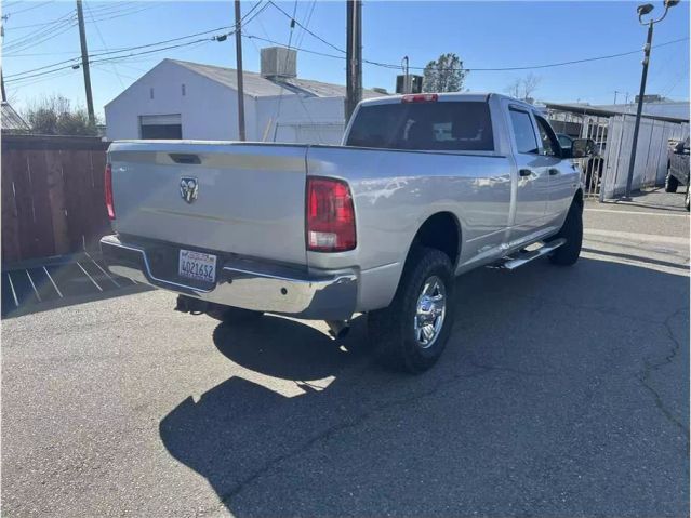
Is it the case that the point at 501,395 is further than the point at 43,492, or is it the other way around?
the point at 501,395

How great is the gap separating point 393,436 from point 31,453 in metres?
1.98

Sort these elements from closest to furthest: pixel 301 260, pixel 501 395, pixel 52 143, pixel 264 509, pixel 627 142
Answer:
pixel 264 509
pixel 301 260
pixel 501 395
pixel 52 143
pixel 627 142

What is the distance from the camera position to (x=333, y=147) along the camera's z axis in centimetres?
299

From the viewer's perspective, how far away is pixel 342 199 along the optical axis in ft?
9.50

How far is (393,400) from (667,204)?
1384 cm

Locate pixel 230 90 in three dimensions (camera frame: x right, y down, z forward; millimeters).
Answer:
(-5745, -8455, 26425)

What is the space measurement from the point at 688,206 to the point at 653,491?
41.8ft

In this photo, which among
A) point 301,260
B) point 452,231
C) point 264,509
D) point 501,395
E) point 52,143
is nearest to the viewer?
point 264,509

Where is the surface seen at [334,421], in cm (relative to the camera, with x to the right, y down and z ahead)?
(-7, 98, 320)

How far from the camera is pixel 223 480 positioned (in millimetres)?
2625

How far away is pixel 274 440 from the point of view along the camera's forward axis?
9.78ft

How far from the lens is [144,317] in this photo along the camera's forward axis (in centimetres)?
502

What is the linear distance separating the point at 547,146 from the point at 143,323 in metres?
4.70

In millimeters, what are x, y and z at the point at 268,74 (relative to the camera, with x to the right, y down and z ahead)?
(-4160, -10019, 28568)

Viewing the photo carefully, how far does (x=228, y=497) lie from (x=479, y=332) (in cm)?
285

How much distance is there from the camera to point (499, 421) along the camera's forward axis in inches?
127

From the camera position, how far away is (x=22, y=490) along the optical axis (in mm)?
2554

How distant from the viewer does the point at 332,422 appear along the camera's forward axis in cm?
319

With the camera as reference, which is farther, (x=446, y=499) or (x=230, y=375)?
(x=230, y=375)

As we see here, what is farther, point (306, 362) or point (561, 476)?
point (306, 362)

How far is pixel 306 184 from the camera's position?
2.89 meters

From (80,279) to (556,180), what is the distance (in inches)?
224
